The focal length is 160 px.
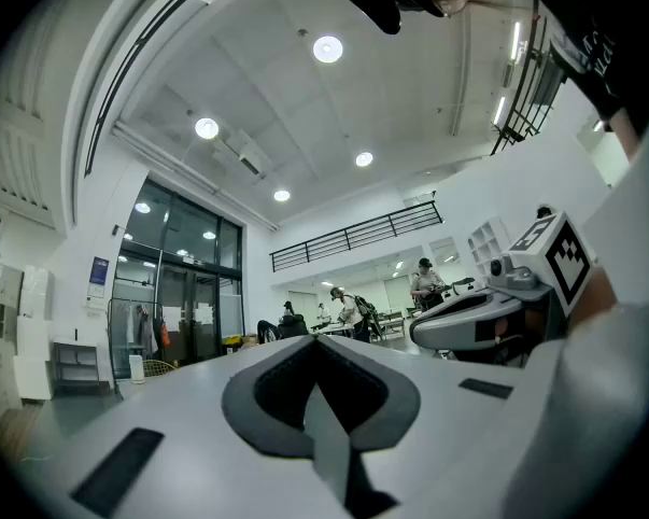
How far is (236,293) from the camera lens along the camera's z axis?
459.1cm

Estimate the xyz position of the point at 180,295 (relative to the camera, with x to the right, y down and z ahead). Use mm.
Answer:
(-3297, 845, 2916)

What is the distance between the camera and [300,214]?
6.33m

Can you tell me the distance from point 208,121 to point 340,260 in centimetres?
503.9

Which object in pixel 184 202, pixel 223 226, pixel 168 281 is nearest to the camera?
pixel 168 281

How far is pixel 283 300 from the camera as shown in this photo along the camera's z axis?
247.62 inches

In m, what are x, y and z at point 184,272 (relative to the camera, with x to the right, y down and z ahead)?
(-3.353, 0.334, 3.143)

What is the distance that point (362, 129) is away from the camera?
412.5 centimetres

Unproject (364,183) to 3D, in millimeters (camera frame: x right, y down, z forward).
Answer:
(1533, -2879, 5791)

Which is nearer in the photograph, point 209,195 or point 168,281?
point 168,281

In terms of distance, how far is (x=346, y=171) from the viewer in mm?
5667

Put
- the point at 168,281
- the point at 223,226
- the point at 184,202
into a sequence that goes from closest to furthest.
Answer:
the point at 168,281 → the point at 184,202 → the point at 223,226

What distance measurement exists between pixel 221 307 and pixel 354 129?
6481 mm

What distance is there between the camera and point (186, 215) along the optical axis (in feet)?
11.52

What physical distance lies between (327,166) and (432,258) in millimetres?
4536

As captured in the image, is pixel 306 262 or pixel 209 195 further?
pixel 306 262

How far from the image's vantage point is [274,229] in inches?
255.89

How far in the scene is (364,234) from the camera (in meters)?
5.17

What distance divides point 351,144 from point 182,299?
6.43 metres

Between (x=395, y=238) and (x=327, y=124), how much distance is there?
3923mm

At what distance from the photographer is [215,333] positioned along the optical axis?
138.92 inches

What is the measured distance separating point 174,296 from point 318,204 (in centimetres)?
549.5

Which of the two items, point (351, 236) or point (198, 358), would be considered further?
point (351, 236)
